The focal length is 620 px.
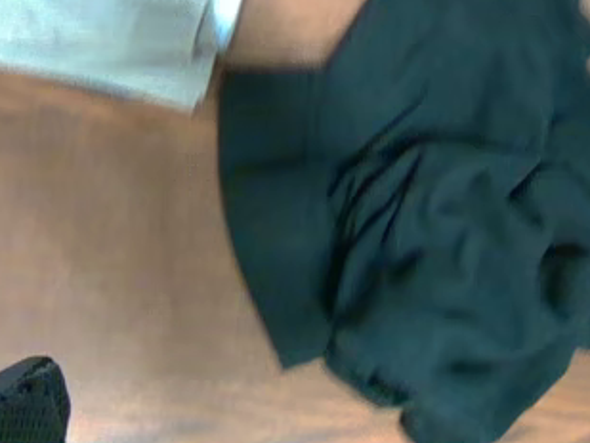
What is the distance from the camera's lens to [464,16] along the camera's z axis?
48.6 centimetres

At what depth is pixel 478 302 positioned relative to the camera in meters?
0.36

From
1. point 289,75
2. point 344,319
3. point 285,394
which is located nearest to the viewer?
point 344,319

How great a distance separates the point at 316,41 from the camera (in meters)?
0.46

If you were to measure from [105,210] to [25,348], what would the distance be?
89 millimetres

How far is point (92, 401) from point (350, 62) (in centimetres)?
27.8

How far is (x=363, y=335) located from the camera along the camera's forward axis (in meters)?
0.35

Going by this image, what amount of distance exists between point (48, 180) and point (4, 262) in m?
0.05

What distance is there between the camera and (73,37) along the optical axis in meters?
0.37

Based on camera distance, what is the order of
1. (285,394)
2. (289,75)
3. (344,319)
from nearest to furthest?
(344,319)
(285,394)
(289,75)

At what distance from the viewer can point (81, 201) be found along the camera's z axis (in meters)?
0.40

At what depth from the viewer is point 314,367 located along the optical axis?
39.9cm

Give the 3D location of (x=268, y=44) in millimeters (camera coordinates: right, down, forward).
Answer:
(-19, -130, 452)

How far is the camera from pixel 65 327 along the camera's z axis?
376mm

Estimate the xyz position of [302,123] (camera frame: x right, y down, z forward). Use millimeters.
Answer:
(6, -69, 431)

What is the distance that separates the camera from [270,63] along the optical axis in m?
0.45

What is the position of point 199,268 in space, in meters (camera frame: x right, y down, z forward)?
(-0.058, 0.029, 0.400)

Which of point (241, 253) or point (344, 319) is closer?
point (344, 319)

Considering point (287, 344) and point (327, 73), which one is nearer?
point (287, 344)

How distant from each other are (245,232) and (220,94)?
9.8 centimetres

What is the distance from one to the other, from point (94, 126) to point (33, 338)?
0.13m

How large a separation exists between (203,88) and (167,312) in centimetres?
14.3

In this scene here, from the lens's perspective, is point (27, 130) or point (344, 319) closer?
point (344, 319)
